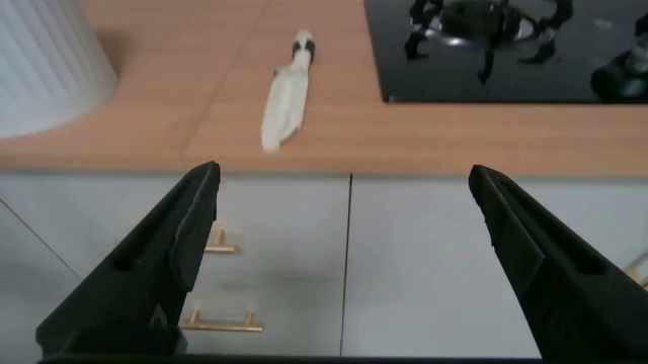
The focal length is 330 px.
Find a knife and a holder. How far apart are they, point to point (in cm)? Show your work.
Knife: at (287, 91), depth ≈ 34.0 cm
Holder: at (46, 56), depth ≈ 31.7 cm
Offset in the image plane ≈ 23.0 cm
Depth offset = 34.0 − 31.7 = 2.3 cm
Straight-line distance = √(offset in the image plane² + depth offset²) = √(23.0² + 2.3²) = 23.1 cm
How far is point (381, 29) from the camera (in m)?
0.486
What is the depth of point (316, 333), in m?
0.609
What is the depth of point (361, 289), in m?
0.468
